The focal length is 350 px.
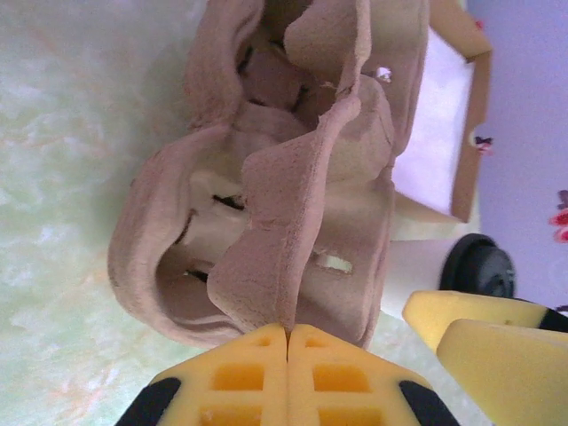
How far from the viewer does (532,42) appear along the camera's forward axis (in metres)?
0.464

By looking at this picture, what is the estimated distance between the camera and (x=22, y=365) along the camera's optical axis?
189mm

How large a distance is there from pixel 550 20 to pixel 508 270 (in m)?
0.383

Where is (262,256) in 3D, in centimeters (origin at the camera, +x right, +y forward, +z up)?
(-0.7, 11.3, -1.4)

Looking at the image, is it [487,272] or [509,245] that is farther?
[509,245]

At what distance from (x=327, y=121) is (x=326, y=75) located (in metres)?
0.060

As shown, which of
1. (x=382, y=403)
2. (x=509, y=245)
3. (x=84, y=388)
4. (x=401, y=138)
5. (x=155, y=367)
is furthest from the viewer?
(x=509, y=245)

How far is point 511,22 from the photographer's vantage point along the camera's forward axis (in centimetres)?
47.9

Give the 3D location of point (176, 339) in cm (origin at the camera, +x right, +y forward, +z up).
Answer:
(-4.7, 15.1, -5.5)

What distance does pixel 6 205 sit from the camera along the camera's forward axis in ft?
0.606

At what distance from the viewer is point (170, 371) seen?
6.7 centimetres

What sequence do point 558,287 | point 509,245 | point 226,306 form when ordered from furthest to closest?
point 509,245 > point 558,287 > point 226,306

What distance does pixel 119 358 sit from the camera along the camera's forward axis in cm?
21.8

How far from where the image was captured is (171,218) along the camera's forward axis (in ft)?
0.496

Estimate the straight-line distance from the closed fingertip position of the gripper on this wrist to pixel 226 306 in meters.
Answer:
0.034

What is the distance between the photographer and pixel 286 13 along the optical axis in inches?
8.13

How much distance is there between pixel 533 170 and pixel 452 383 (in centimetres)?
31.5

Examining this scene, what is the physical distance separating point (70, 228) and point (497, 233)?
563 millimetres

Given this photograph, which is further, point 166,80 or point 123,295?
point 166,80

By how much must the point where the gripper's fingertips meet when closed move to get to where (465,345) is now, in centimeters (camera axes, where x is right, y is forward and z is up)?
(5.3, 0.8, -1.0)

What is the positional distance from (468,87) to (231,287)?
0.413 meters

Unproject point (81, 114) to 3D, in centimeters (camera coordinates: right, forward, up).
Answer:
(-12.0, 20.5, 5.8)

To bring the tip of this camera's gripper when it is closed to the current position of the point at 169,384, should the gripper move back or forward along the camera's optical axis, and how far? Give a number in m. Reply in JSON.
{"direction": "back", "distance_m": 0.033}

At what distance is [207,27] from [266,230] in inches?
4.82

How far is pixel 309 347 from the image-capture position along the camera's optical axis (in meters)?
0.078

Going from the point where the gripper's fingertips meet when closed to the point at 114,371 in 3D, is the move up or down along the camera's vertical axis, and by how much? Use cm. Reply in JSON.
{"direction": "down", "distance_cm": 7.0}

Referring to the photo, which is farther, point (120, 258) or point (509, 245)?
point (509, 245)
